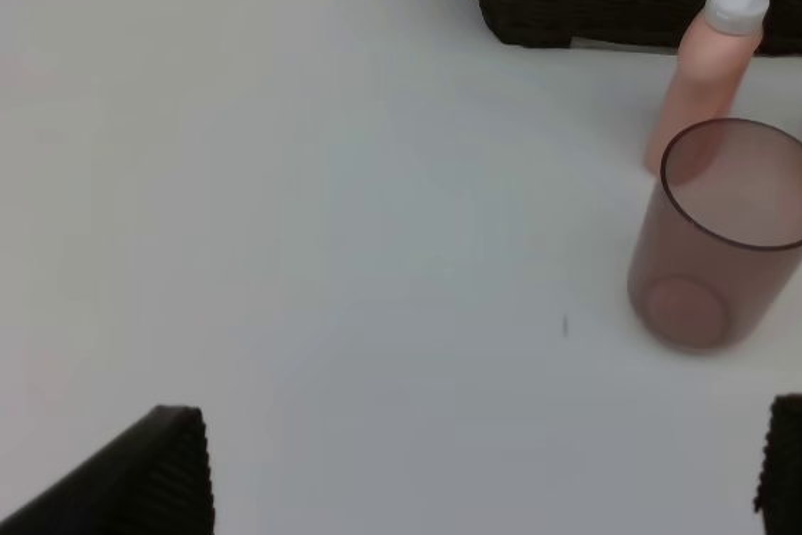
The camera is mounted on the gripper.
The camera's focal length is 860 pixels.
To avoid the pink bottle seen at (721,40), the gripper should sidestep left.
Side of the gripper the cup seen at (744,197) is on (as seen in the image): right
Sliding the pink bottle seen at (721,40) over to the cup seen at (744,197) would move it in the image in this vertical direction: down.
